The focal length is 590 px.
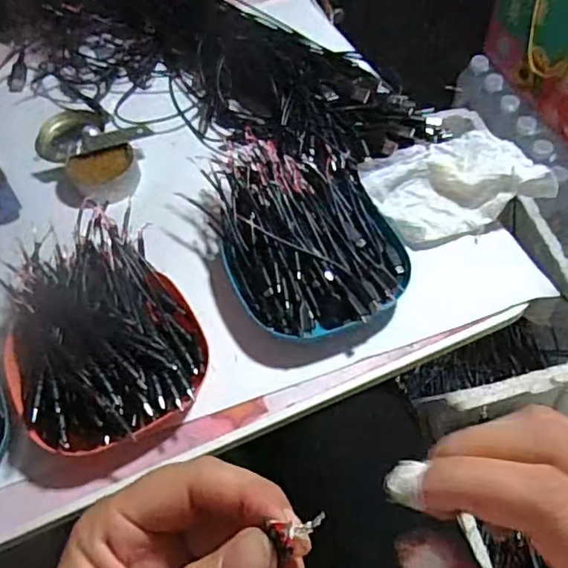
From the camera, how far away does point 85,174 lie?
1.813ft

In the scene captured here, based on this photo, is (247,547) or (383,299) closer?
(247,547)

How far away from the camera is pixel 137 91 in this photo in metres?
0.638

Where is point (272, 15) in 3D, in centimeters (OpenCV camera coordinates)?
(-1.3, -31.1, 68.5)

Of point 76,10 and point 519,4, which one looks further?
point 519,4

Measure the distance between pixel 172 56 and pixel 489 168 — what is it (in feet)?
1.236

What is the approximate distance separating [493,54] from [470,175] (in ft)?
2.085

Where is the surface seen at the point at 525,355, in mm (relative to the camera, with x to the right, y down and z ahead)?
(372, 109, 912)

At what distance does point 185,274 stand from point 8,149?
257 mm

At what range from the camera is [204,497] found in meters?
0.191

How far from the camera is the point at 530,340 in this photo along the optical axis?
912 millimetres

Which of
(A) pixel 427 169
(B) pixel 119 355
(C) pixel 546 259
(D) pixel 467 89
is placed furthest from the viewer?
(D) pixel 467 89

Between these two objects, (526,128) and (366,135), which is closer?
(366,135)

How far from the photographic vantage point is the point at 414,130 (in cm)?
53.7

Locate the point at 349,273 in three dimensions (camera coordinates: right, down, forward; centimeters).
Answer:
(5.1, -0.8, 46.3)

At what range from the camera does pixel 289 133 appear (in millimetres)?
540

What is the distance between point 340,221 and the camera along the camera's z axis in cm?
48.2

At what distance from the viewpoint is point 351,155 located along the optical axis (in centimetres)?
52.2

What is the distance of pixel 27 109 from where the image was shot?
0.636 m

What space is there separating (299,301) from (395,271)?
0.082m

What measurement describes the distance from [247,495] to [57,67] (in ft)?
1.907

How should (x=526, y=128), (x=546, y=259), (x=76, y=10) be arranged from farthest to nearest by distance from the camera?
(x=526, y=128) > (x=546, y=259) > (x=76, y=10)

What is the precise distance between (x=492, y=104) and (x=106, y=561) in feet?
3.438
